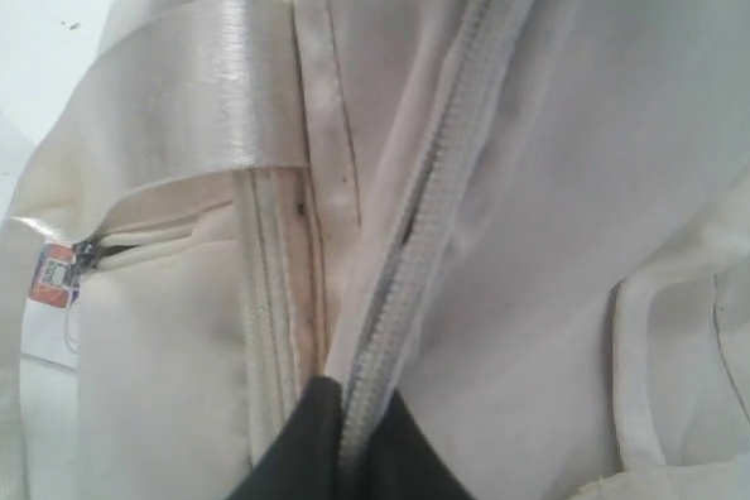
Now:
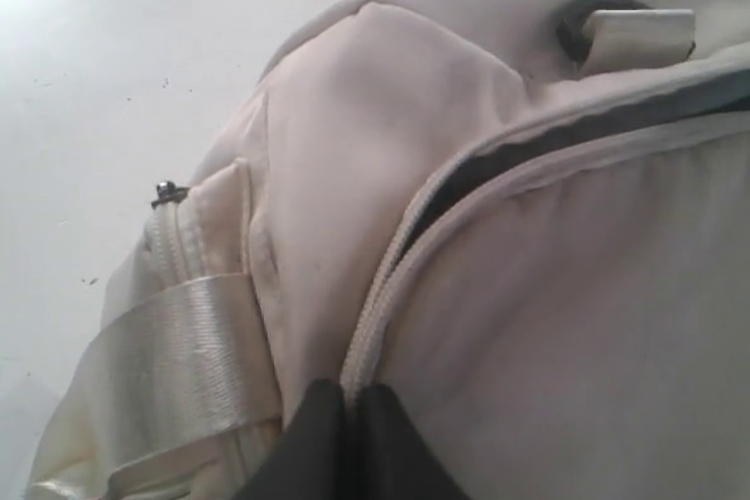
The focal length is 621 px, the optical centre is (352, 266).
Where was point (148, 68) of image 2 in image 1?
out of view
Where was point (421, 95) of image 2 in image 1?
out of view
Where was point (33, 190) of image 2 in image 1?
out of view
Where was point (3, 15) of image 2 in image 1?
out of view
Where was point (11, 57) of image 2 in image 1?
out of view
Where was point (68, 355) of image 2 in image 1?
[43, 99]
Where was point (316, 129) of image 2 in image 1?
out of view
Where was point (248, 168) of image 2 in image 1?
out of view
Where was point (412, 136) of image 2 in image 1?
out of view
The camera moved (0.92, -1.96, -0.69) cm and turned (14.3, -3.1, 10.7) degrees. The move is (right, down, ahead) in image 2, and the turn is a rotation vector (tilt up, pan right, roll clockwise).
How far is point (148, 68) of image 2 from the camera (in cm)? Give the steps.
In image 1: out of view, so can't triangulate
Depth by eye ~ 40.7 cm
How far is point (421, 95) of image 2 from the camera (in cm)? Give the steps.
In image 1: out of view, so can't triangulate
Depth by eye ~ 16.1 cm
